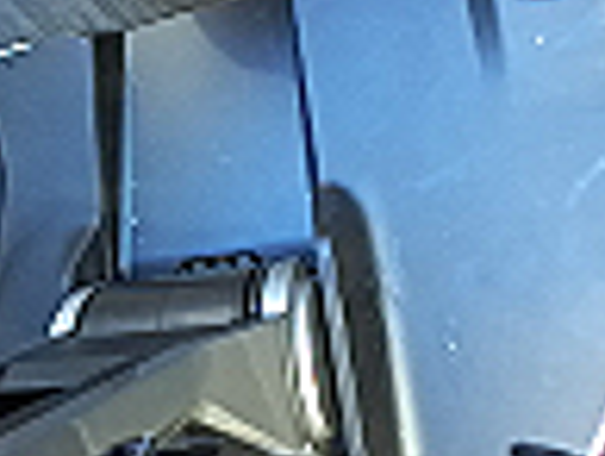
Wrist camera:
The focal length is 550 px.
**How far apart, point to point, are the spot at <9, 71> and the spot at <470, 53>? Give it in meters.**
0.415

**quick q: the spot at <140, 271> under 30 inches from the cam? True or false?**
True.

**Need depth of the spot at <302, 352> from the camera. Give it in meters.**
0.356

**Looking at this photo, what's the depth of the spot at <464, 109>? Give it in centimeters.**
40.1

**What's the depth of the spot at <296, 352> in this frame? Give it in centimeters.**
35.3

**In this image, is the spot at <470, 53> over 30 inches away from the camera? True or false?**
False.

